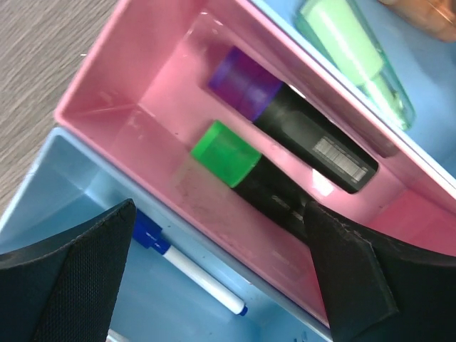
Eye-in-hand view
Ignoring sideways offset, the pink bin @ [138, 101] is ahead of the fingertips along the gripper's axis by 56 millimetres.
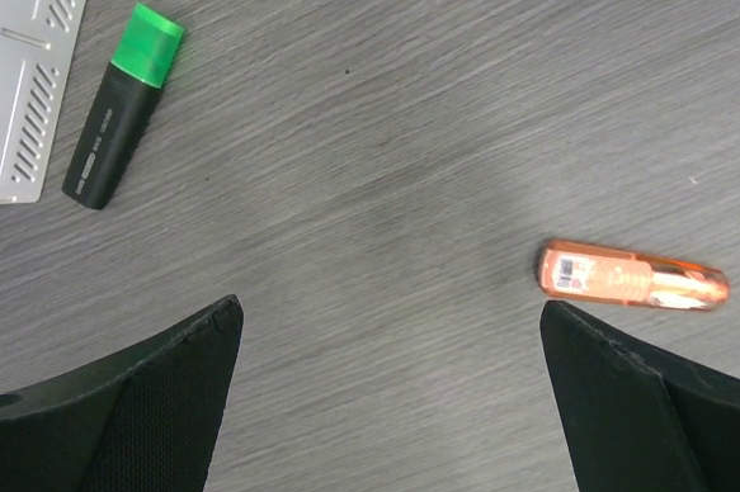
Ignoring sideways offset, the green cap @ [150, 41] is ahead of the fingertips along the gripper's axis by 146 millimetres.
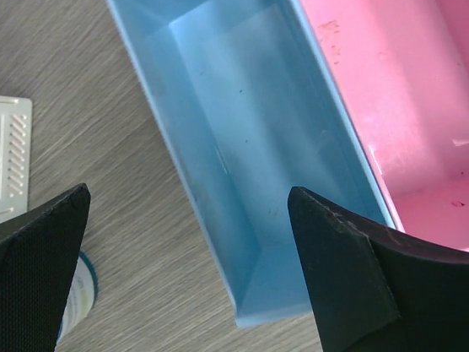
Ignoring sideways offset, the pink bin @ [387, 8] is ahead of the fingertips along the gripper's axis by 94 millimetres.
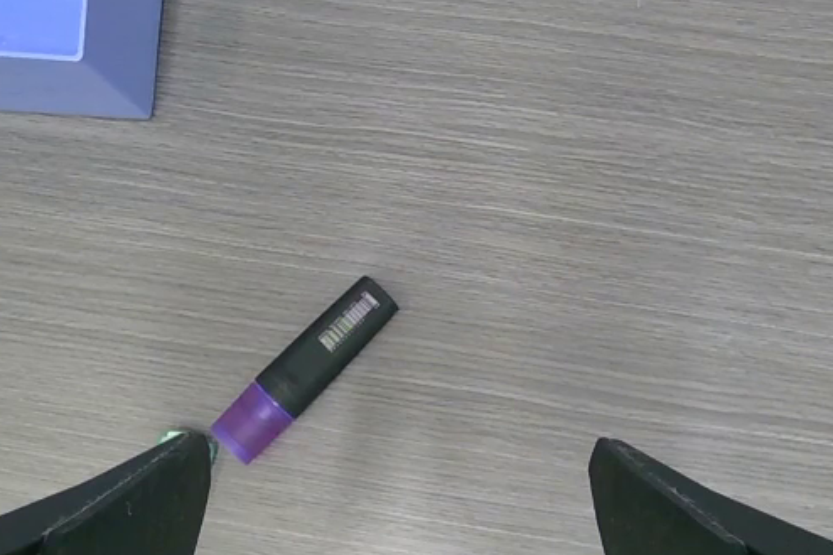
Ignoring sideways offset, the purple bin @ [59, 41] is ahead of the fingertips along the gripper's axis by 265 millimetres.
